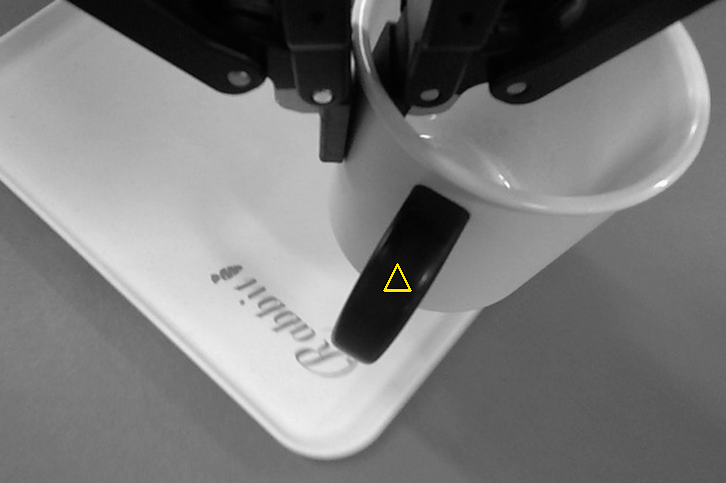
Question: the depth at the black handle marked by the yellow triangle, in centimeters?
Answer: About 11.4 centimetres.

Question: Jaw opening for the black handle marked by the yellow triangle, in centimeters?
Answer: That'd be about 1.5 centimetres.

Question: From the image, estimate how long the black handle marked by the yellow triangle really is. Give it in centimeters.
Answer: Around 4.4 centimetres long.

